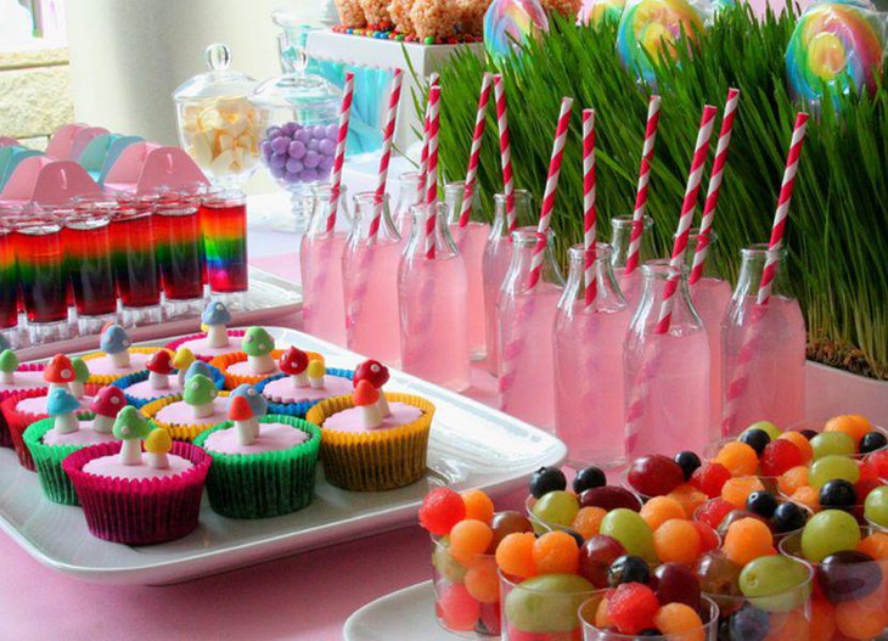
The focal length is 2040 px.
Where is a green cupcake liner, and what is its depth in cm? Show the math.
Pixel: (263, 474)
Opposite edges: (207, 493), (316, 457)
Size in the image = √((316 − 207)² + (493 − 457)²) = 115 px
Actual size ≈ 6.5 cm
Depth = focal length × actual size / size in the image = 2040 × 6.5 / 115 = 115.3 cm
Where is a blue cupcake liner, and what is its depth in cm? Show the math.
Pixel: (145, 377)
Opposite edges: (112, 384), (224, 378)
Size in the image = √((224 − 112)² + (384 − 378)²) = 112 px
Actual size ≈ 7.2 cm
Depth = focal length × actual size / size in the image = 2040 × 7.2 / 112 = 131.1 cm
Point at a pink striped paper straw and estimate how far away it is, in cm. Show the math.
Pixel: (686, 217)
Opposite edges: (662, 333), (708, 105)
Size in the image = √((708 − 662)² + (333 − 105)²) = 233 px
Actual size ≈ 13.5 cm
Depth = focal length × actual size / size in the image = 2040 × 13.5 / 233 = 118.2 cm
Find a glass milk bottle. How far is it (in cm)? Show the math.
Pixel: (590, 363)
Opposite edges: (590, 462), (597, 243)
Size in the image = √((597 − 590)² + (462 − 243)²) = 219 px
Actual size ≈ 13.1 cm
Depth = focal length × actual size / size in the image = 2040 × 13.1 / 219 = 122.0 cm
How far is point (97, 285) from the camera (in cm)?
151.1
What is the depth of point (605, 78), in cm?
135.8
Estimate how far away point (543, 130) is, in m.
1.41
